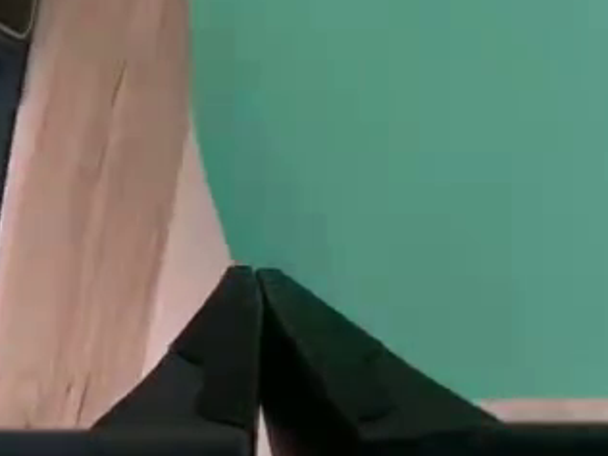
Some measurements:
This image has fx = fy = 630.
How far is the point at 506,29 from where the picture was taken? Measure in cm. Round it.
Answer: 19 centimeters.
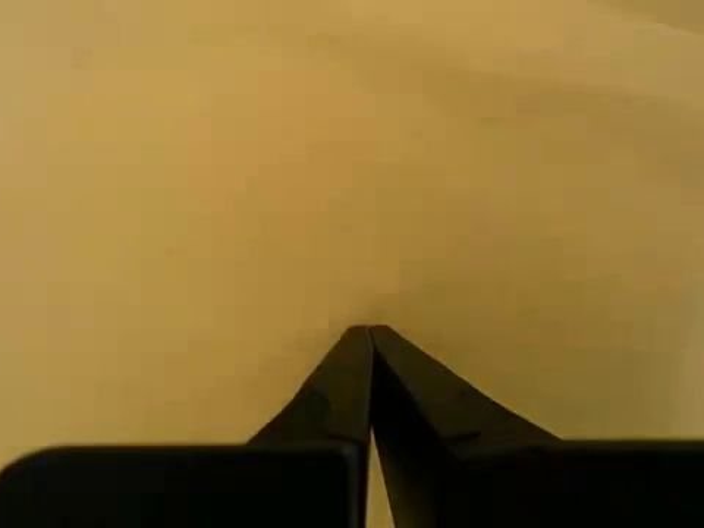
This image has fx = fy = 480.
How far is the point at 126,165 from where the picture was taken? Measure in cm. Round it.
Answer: 12 centimeters.
